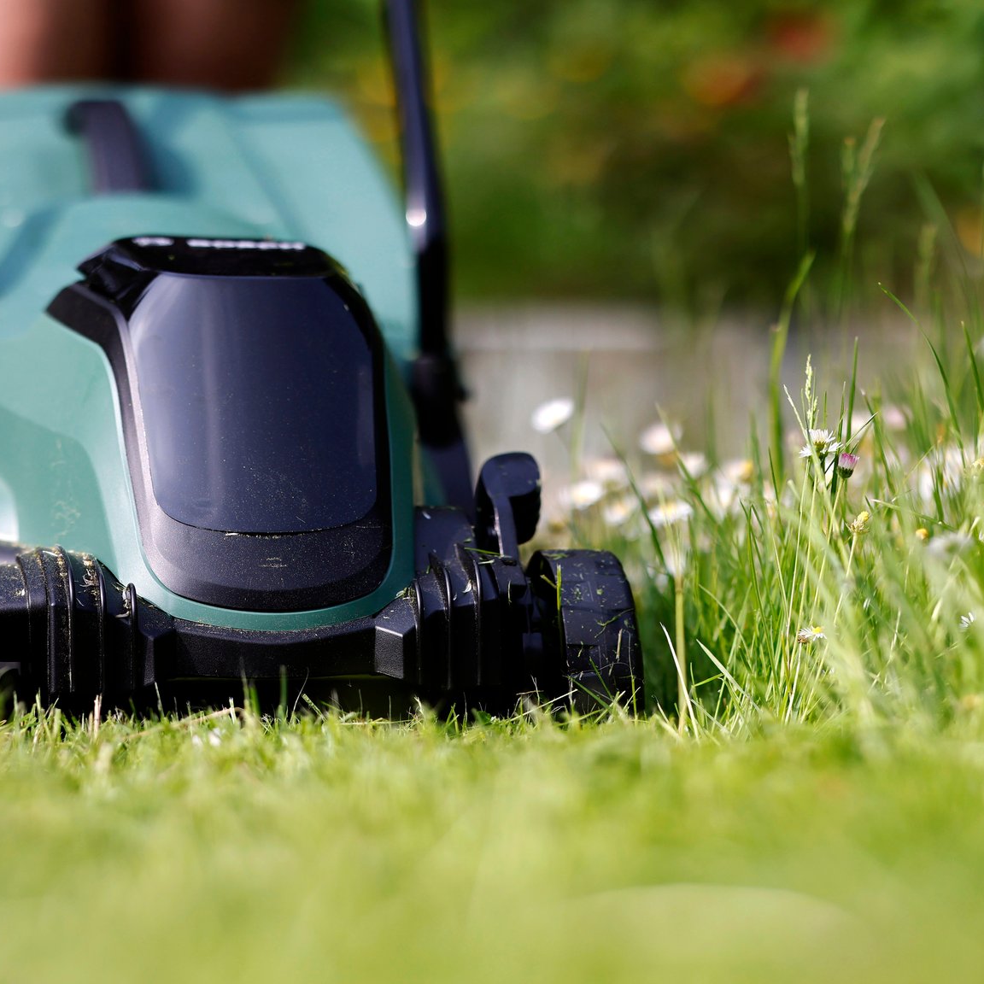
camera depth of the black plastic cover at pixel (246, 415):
1143 millimetres
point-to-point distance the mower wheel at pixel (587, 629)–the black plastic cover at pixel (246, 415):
184 millimetres
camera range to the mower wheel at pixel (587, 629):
1142 millimetres
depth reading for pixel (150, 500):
1129 millimetres
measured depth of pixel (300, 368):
1161 millimetres
